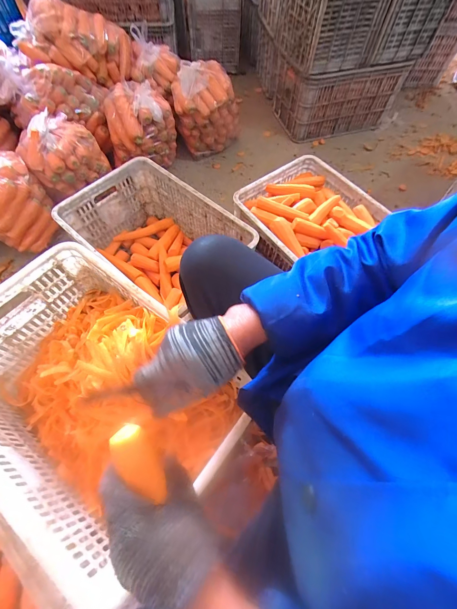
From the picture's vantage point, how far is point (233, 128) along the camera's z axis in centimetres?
137.8

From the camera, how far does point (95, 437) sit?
24.41 inches

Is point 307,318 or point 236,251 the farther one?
point 236,251

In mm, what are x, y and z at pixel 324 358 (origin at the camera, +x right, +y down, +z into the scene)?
(100, 57, 290)

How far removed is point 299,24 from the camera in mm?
1295

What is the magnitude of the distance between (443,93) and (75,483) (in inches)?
97.02

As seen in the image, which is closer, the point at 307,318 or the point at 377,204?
the point at 307,318

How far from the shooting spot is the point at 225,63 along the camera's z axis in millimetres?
1983

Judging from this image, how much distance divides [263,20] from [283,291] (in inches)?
89.90

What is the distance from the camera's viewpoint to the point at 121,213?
3.329ft

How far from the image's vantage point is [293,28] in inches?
52.38

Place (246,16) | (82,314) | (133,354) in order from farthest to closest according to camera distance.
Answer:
(246,16)
(82,314)
(133,354)

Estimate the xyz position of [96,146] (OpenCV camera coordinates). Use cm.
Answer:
(-49.3, -59.1, 104.7)

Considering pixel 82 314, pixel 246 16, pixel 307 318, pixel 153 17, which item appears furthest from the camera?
pixel 246 16

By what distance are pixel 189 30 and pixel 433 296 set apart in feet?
8.33

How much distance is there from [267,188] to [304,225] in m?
0.20

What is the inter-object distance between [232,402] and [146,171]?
0.81 meters

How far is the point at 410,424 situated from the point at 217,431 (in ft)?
1.64

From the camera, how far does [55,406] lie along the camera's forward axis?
69.9 cm

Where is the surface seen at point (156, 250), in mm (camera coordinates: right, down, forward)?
(-243, -185, 949)

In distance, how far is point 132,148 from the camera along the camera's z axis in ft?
3.70

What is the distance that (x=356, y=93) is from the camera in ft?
4.12

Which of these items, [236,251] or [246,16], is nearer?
[236,251]
